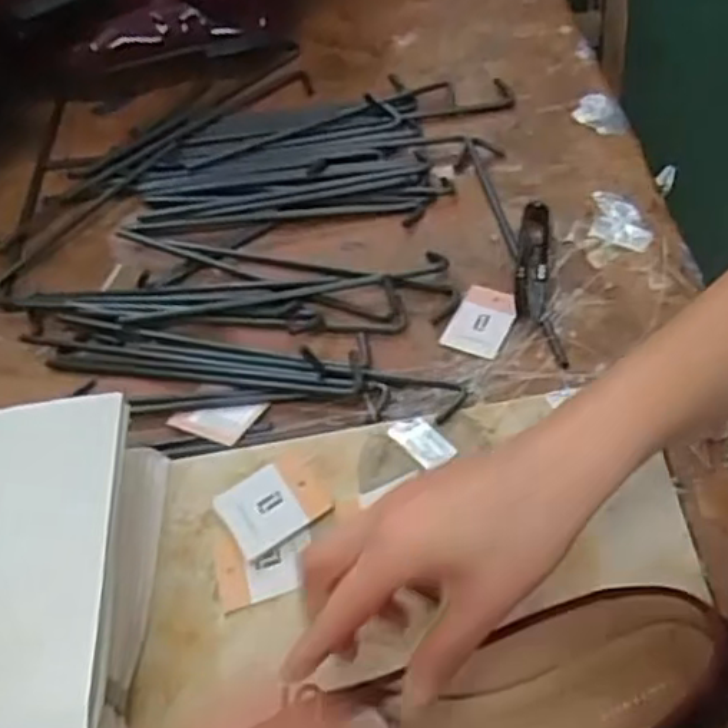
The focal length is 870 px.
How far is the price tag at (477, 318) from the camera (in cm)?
56.3
